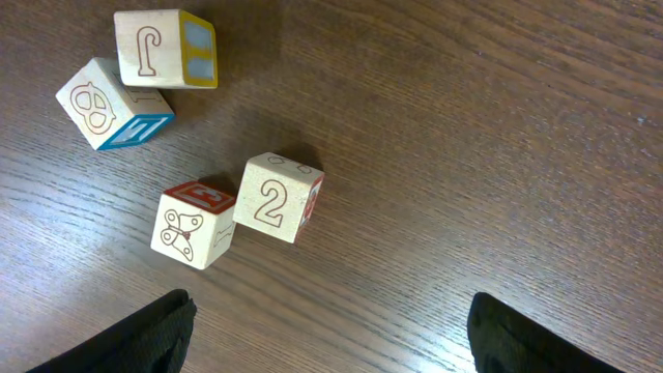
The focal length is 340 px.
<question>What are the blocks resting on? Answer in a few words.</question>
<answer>a dark brown wooden surface</answer>
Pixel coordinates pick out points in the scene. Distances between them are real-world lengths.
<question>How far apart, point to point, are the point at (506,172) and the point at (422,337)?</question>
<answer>98 mm</answer>
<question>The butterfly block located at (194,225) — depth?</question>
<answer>156 mm</answer>
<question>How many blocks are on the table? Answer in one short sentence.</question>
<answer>There are four blocks on the table.</answer>
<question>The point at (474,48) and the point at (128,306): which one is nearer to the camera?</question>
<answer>the point at (474,48)</answer>
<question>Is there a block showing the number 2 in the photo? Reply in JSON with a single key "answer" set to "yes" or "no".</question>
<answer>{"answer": "yes"}</answer>
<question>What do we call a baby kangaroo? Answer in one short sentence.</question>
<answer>A baby kangaroo is called a joey.</answer>
